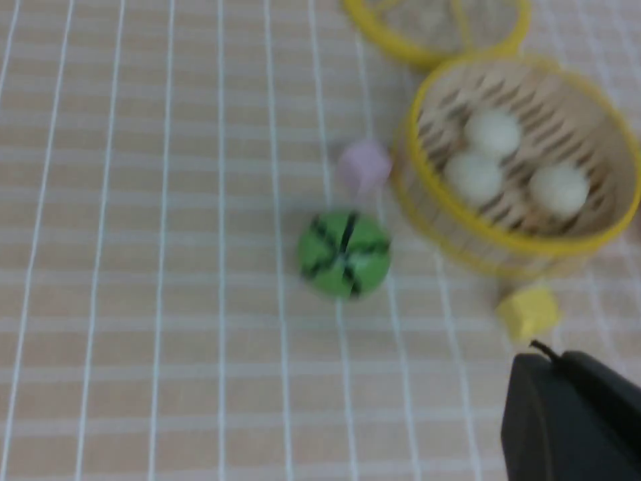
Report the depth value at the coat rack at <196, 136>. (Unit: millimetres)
Coat rack not found.

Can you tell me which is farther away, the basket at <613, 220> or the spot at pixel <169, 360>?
basket at <613, 220>

